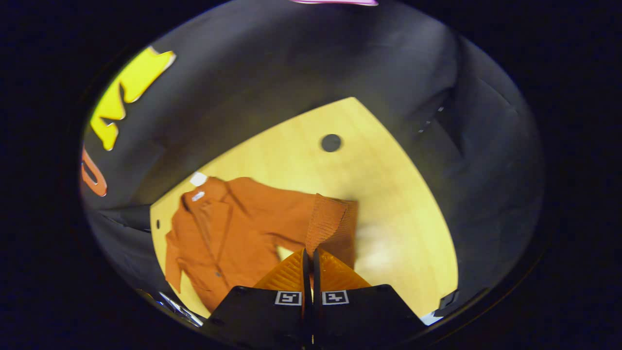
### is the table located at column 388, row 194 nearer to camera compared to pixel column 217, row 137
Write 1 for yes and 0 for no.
1

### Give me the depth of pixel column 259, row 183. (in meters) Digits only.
0.364

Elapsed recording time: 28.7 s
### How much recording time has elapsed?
The elapsed recording time is 28.7 s.

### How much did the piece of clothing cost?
Can't tell from the photo.

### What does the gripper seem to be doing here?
Handling or folding a garment, it seems.

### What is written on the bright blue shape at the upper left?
That shape is yellow, not blue.

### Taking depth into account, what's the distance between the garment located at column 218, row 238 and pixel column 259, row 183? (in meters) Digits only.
0.195

